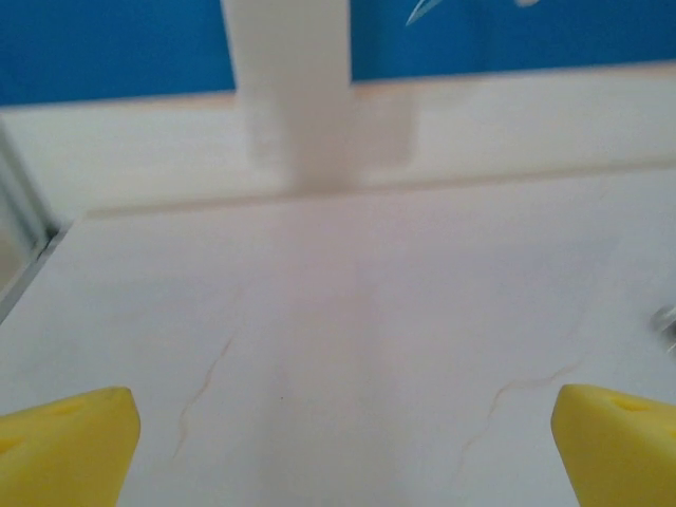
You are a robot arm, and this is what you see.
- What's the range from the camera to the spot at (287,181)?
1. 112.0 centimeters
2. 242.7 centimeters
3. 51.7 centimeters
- 3
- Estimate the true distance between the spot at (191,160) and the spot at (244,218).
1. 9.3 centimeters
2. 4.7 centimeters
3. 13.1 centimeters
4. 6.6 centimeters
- 1
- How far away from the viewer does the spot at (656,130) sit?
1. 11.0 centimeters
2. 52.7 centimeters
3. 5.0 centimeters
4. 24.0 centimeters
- 2
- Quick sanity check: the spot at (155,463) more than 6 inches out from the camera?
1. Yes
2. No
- 1
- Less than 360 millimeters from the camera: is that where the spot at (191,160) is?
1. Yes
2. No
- 2
